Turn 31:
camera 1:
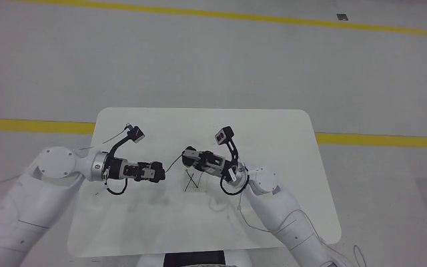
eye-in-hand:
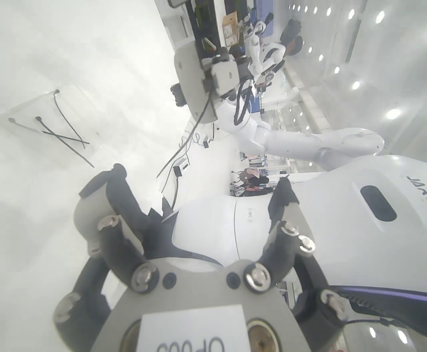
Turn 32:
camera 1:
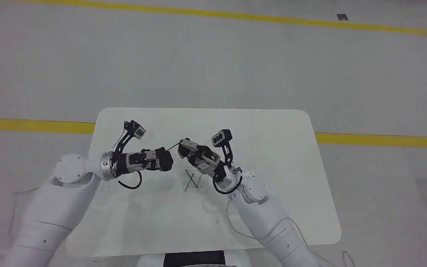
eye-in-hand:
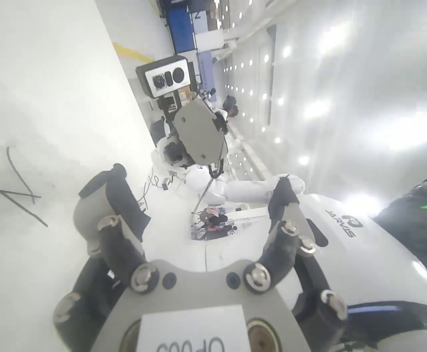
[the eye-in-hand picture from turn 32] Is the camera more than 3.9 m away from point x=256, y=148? yes
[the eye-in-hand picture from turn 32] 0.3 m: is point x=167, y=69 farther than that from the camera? no
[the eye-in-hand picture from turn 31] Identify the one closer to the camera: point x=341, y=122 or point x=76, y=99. point x=76, y=99
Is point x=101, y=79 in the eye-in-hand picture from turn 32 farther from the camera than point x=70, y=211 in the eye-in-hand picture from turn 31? yes
